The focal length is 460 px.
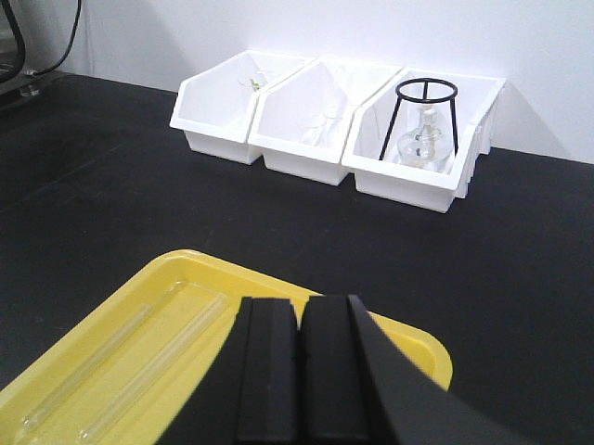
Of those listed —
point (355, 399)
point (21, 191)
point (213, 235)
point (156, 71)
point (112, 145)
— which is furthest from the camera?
point (156, 71)

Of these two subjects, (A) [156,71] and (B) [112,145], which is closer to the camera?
(B) [112,145]

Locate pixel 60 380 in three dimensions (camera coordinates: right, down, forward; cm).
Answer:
(-21.1, 15.7, 41.7)

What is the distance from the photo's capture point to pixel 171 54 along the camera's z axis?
98.9 cm

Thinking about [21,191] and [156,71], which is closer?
[21,191]

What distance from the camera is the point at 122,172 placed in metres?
0.75

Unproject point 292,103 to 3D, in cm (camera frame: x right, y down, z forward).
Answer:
(-0.4, -16.8, 74.7)

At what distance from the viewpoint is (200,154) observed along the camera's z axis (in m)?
0.79

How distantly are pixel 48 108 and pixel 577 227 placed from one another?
3.377 ft

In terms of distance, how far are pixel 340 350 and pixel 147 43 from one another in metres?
1.04

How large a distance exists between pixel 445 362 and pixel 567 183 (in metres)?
0.39

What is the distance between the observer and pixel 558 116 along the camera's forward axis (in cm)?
66.5

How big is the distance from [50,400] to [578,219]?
607 mm

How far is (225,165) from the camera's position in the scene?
0.75 m

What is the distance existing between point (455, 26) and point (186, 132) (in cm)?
44.9

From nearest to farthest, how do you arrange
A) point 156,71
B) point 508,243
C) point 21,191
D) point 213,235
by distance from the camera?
1. point 508,243
2. point 213,235
3. point 21,191
4. point 156,71

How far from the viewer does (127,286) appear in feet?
1.60

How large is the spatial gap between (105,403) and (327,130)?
0.55 m

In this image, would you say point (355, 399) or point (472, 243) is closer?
point (355, 399)

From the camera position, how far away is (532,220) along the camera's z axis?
574 mm

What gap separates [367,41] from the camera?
75.4 centimetres

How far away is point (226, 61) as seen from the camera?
0.83 metres

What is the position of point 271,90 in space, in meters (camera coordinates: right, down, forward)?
(-0.036, -0.178, 0.701)
